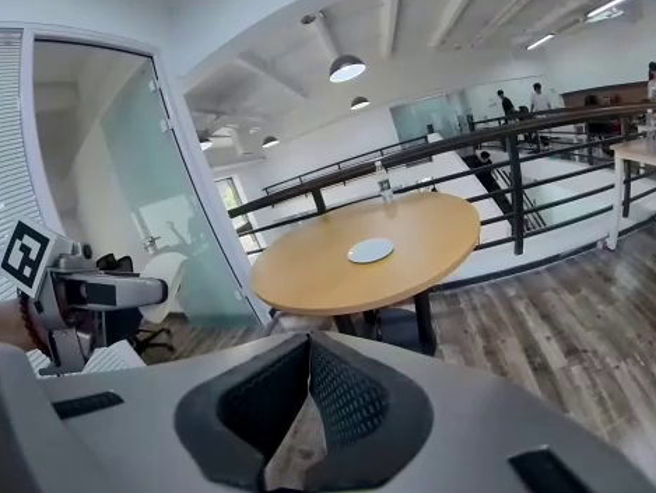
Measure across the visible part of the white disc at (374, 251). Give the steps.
Real size ≈ 14.8 cm
Endpoints: (348, 251), (392, 251)
Size in pixels = 392 - 348 = 44 px
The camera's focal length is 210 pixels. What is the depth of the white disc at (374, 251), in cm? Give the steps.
Distance = focal length * real size / size in pixels = 210 * 14.8 / 44 = 70.6 cm
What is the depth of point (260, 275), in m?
0.822
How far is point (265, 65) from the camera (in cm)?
379.7
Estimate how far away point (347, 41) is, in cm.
397.6
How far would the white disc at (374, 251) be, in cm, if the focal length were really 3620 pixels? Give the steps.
Distance = focal length * real size / size in pixels = 3620 * 14.8 / 44 = 1217.6 cm
